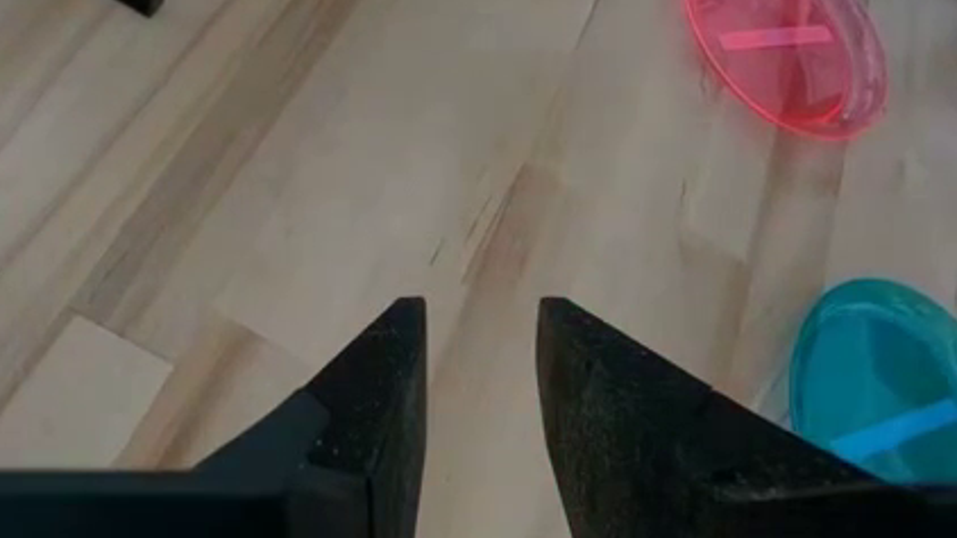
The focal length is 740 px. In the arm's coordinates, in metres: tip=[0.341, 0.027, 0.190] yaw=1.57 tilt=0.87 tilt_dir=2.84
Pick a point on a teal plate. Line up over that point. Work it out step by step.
Teal plate: pixel (903, 407)
Spot straight below the gripper: (279, 489)
Error right in the picture ≈ 0.333 m
Error up in the picture ≈ 0.054 m
Picture right, in the arm's axes = (cos(yaw), sin(yaw)) = (cos(1.57), sin(1.57)) = (0.001, 1.000)
Picture up, in the arm's axes = (-sin(yaw), cos(yaw)) = (-1.000, 0.001)
Move = error right * picture right + error up * picture up = 0.333 * (0.001, 1.000) + 0.054 * (-1.000, 0.001) = (-0.054, 0.333) m
Target = tip + move = (0.341, 0.027) + (-0.054, 0.333) = (0.287, 0.360) m
Length of the move = sqrt((-0.054)^2 + 0.333^2) = 0.337 m
Lined up to begin with (within 0.02 m)? 0.337 >= 0.02, so no
